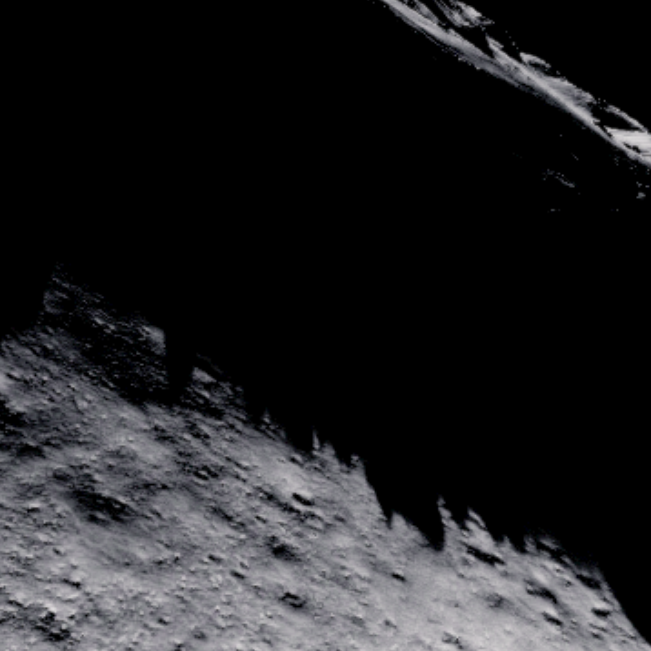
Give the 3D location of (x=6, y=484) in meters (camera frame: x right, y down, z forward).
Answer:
(-4.98, 2.59, 9.44)

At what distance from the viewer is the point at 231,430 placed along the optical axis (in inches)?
500

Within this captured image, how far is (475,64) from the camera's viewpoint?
127 ft

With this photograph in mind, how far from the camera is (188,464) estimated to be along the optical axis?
1144cm

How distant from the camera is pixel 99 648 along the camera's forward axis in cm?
824

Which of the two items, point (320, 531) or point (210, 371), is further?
point (210, 371)

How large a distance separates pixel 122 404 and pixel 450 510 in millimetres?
8398

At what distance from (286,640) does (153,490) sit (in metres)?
3.55

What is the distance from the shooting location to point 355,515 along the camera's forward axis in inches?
500

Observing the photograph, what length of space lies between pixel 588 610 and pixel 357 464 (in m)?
7.41

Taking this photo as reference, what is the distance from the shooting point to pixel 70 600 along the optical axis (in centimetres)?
854

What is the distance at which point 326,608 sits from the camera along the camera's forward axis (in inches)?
416

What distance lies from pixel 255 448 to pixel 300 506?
1615 millimetres

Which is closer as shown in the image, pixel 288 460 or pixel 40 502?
pixel 40 502

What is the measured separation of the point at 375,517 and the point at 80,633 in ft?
21.6

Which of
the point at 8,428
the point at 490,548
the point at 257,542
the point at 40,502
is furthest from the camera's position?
the point at 490,548

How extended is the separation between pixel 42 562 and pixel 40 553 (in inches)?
6.0

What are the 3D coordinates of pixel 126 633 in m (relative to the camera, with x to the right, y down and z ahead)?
(-2.92, 4.63, 8.56)

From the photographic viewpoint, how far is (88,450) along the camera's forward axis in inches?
418

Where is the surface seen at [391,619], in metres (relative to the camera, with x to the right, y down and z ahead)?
(1.35, 5.92, 11.11)

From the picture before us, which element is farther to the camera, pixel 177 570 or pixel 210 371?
pixel 210 371

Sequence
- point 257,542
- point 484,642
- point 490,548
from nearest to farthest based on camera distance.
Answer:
point 257,542 → point 484,642 → point 490,548

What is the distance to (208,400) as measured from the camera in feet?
42.5
